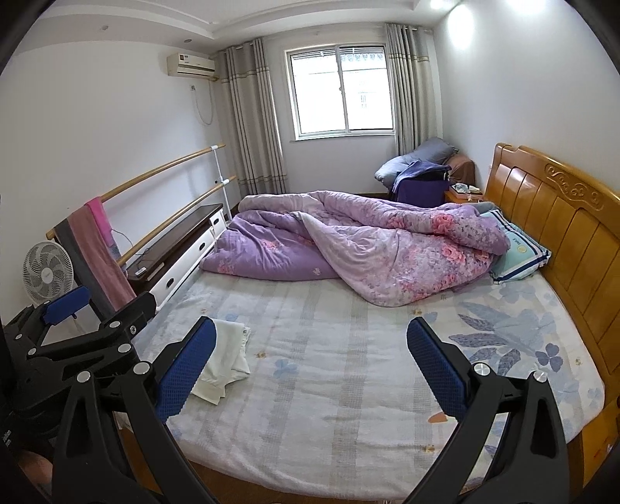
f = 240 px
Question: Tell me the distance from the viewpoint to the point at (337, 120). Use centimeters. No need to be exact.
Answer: 296

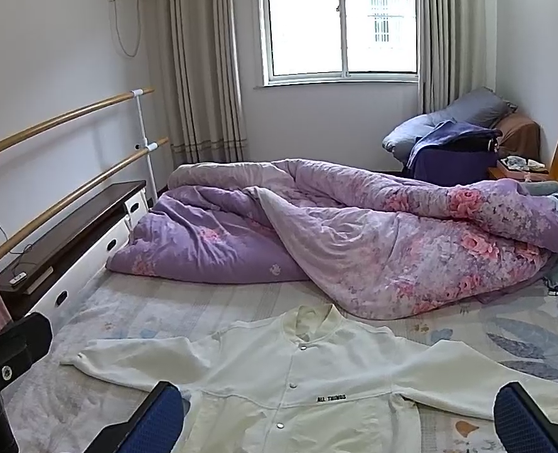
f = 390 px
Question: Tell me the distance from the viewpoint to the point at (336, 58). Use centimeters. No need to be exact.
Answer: 326

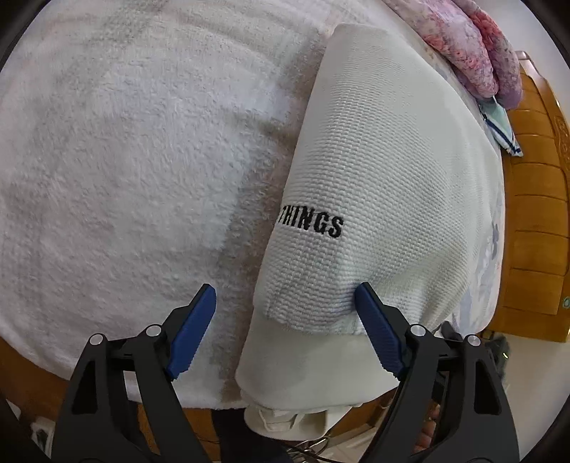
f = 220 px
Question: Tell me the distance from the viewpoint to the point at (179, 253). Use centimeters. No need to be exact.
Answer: 16

